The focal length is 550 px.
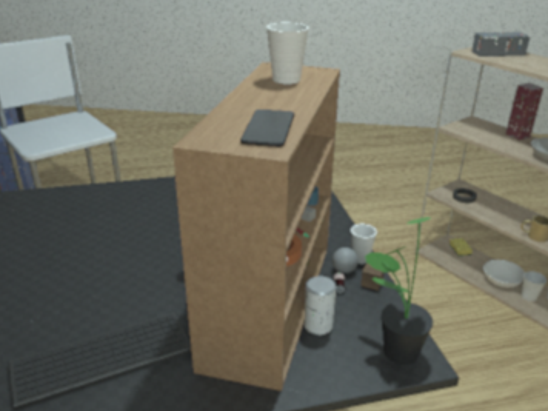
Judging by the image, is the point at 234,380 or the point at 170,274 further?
the point at 170,274

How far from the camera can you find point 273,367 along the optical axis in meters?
1.07

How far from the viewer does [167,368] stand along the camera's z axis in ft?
3.76

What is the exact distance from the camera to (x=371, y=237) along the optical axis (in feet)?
4.69

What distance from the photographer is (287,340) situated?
3.958ft

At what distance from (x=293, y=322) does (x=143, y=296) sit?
0.38 metres

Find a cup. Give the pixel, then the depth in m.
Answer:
(287, 51), 1.140 m

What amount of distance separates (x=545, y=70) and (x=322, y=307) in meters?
1.36

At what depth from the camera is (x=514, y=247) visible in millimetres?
2692

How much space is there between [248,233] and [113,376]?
0.46 meters

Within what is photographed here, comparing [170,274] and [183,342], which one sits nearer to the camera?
[183,342]

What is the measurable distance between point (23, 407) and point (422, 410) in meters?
1.29

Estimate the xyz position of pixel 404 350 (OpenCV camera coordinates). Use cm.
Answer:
(27.1, 30.3, 112.5)

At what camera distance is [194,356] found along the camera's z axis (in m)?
1.11

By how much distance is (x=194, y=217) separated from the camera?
941 mm

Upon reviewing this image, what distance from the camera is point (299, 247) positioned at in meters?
1.19

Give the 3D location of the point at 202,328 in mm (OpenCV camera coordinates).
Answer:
(-139, 242, 1066)

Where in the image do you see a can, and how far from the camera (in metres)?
(319,305), 1.188 metres

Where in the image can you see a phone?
(268,128)
